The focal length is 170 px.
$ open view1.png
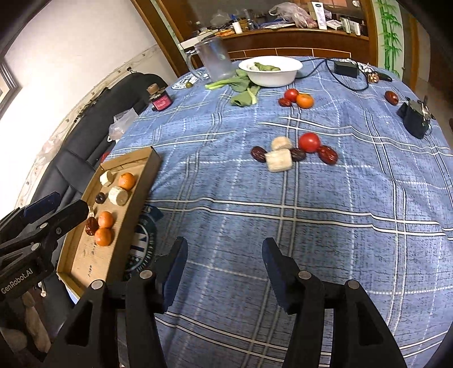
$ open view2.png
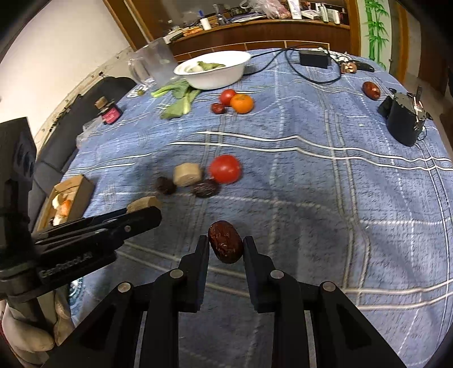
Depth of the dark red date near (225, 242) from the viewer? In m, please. 0.116 m
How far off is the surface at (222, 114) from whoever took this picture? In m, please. 0.242 m
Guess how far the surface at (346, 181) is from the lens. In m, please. 0.141 m
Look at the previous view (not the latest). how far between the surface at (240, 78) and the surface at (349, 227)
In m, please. 0.437 m
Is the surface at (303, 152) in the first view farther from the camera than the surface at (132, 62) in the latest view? No
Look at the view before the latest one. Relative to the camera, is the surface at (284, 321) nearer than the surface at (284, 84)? Yes
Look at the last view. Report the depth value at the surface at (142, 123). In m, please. 0.312 m
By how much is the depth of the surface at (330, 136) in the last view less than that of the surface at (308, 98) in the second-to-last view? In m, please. 0.086 m
